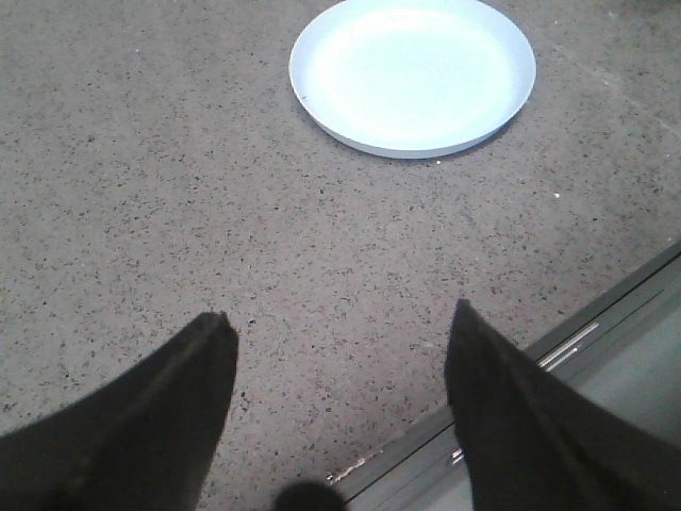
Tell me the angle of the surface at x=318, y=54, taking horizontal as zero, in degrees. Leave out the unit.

26

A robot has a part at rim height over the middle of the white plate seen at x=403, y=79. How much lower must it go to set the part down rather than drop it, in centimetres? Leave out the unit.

1.4

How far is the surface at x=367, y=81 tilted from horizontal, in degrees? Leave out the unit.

1

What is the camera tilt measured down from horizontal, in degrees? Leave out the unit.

59

